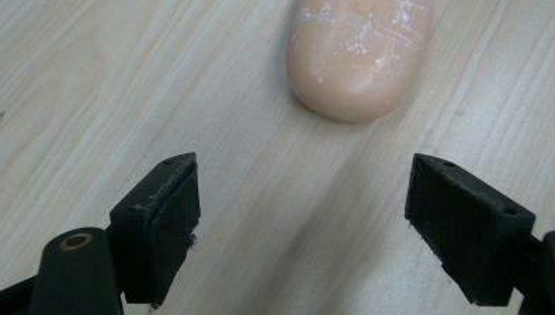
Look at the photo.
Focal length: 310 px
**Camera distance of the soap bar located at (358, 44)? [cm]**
about 11.9 cm

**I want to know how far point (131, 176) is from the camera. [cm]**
about 14.2 cm

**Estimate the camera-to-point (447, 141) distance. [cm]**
about 13.9 cm

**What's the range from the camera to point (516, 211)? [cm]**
about 6.5 cm

